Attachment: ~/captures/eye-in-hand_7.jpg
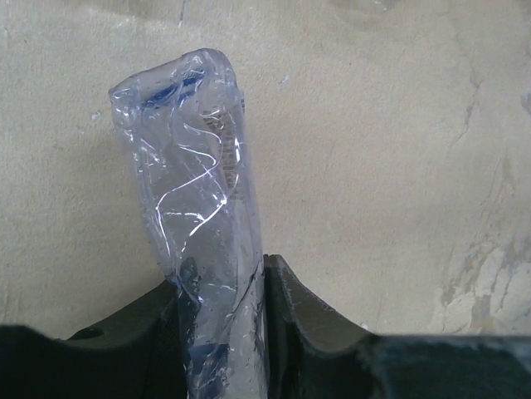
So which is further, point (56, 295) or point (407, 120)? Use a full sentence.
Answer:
Of the two, point (56, 295) and point (407, 120), the farther is point (407, 120).
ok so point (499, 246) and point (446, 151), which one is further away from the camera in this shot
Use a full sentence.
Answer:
Of point (499, 246) and point (446, 151), the one farther from the camera is point (499, 246).
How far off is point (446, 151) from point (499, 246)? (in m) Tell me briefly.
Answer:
Straight-line distance, point (499, 246) to point (446, 151): 0.102 meters.
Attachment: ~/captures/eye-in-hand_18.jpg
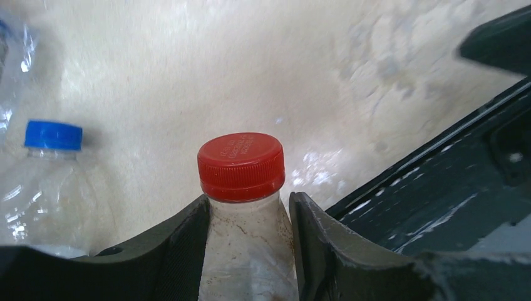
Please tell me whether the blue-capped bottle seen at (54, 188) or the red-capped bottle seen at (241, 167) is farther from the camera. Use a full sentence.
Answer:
In terms of distance to the camera, between the blue-capped bottle seen at (54, 188) and the red-capped bottle seen at (241, 167) the larger belongs to the blue-capped bottle.
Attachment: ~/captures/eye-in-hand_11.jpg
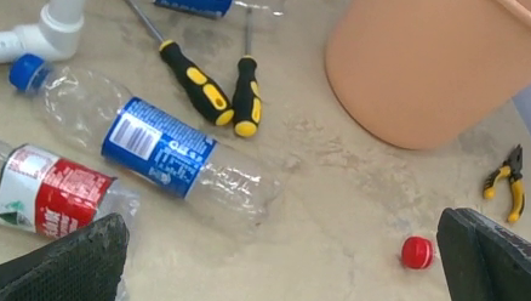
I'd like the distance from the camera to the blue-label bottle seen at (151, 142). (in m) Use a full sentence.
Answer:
From the look of it, the blue-label bottle seen at (151, 142) is 0.418 meters from the camera.
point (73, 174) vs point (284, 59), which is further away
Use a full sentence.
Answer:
Between point (73, 174) and point (284, 59), the greater distance from the camera belongs to point (284, 59).
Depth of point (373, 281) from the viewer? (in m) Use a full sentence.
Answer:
In this image, the depth of point (373, 281) is roughly 0.508 meters.
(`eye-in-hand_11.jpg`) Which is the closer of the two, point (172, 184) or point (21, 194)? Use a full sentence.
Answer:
In the comparison between point (172, 184) and point (21, 194), the closer to the camera is point (21, 194).
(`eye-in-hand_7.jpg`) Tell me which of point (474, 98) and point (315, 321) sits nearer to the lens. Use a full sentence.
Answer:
Between point (474, 98) and point (315, 321), the one closer to the camera is point (315, 321).
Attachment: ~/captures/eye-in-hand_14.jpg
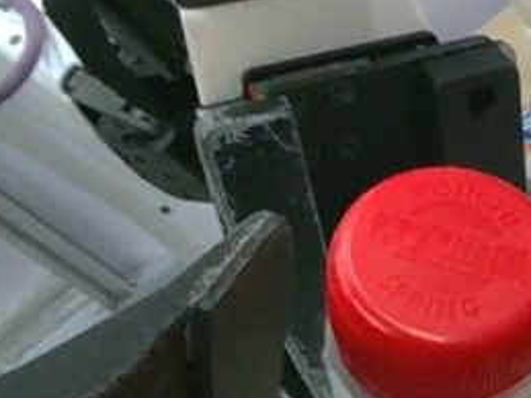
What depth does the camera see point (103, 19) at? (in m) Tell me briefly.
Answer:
The distance from the camera to point (103, 19) is 0.277 meters.
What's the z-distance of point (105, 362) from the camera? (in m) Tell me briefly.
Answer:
From the lens, point (105, 362) is about 0.093 meters away.
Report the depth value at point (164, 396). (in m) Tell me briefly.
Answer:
The photo places point (164, 396) at a depth of 0.098 meters.
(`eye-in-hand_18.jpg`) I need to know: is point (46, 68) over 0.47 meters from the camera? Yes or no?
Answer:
No
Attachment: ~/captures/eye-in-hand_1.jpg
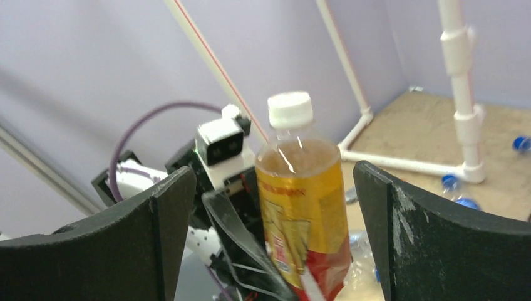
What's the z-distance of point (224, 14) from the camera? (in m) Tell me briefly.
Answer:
The camera's distance to point (224, 14) comes out to 0.701 meters.
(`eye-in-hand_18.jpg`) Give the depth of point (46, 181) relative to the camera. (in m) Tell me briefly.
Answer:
The distance between the lens and point (46, 181) is 0.203 meters.
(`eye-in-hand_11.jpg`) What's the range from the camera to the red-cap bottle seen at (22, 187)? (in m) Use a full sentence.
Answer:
The red-cap bottle seen at (22, 187) has a depth from the camera of 0.355 meters.
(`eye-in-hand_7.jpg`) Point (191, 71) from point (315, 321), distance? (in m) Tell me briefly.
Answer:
Between point (191, 71) and point (315, 321), the distance is 0.081 meters.
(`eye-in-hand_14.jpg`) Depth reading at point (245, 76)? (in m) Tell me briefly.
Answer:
Looking through the camera, point (245, 76) is about 0.207 meters away.
